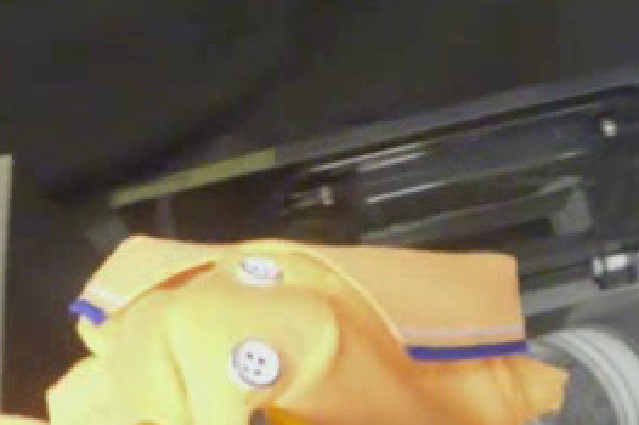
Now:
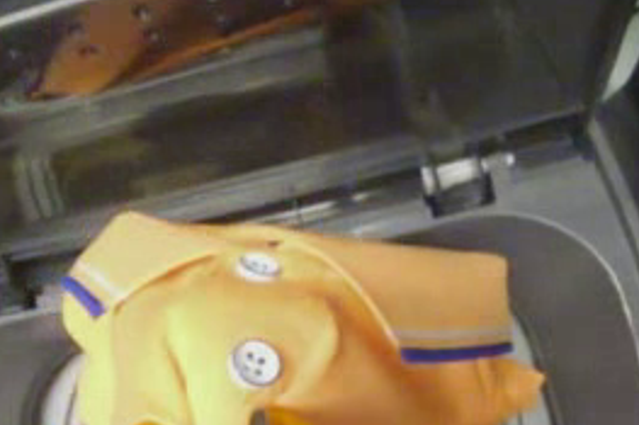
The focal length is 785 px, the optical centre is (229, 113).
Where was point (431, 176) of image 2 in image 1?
[599, 264]
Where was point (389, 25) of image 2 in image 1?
[608, 177]
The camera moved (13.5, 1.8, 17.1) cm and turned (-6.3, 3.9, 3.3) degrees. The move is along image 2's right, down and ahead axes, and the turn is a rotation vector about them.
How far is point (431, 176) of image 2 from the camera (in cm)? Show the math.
In image 1: (599, 264)
Lens distortion: too large to triangulate
Depth by eye ≈ 34.9 cm
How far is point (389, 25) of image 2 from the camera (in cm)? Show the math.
In image 1: (608, 177)
Lens distortion: too large to triangulate
Depth by eye ≈ 25.3 cm
